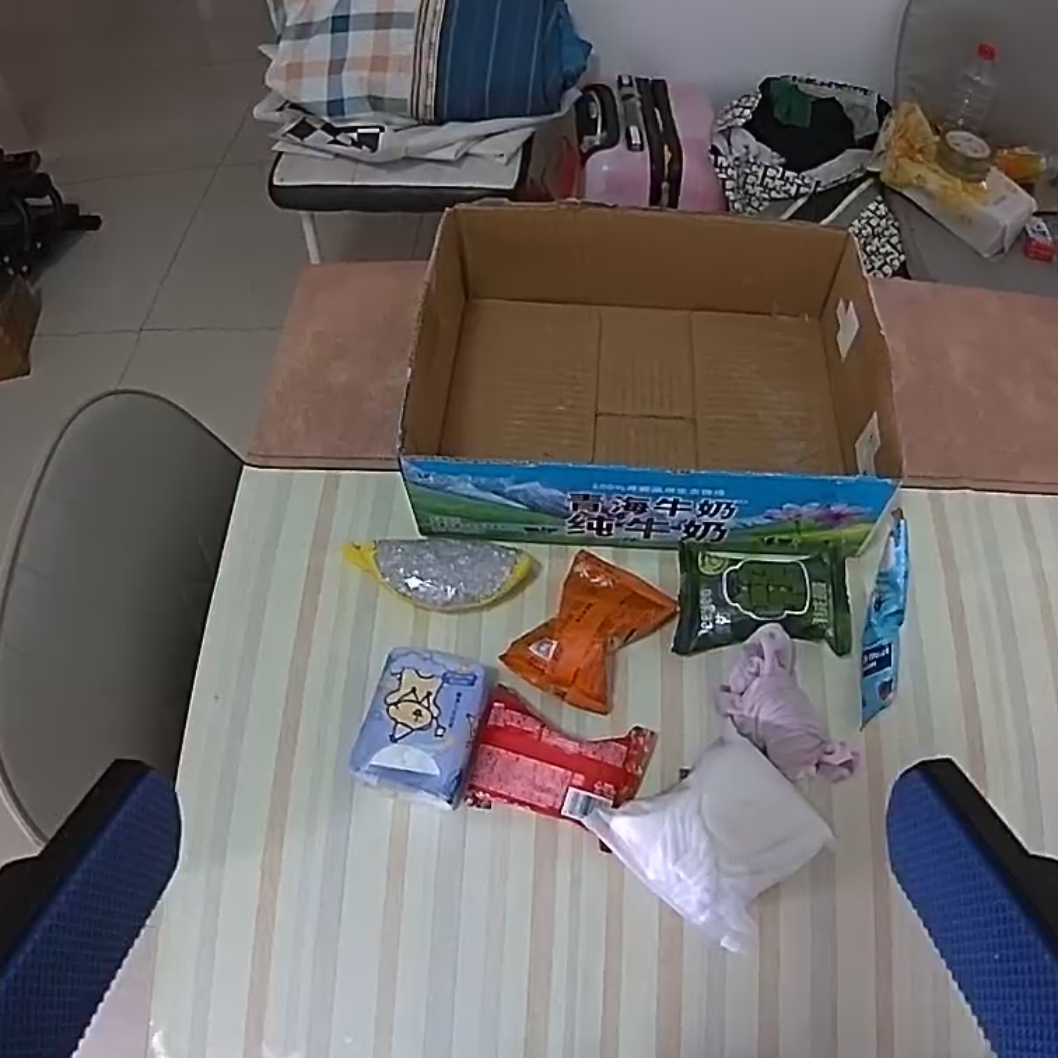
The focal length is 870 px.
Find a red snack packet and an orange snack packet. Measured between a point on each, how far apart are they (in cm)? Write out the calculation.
Red snack packet: at (522, 763), depth ≈ 55.2 cm
Orange snack packet: at (608, 606), depth ≈ 59.8 cm
Difference in the image plane ≈ 11.5 cm
Depth difference = 59.8 - 55.2 = 4.6 cm
Straight-line distance = √(difference in the image plane² + depth difference²) = √(11.5² + 4.6²) = 12.4 cm
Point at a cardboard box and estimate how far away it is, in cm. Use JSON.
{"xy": [615, 378], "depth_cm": 73.3}
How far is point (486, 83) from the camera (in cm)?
131.3
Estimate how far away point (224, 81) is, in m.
2.373
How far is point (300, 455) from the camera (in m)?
0.708
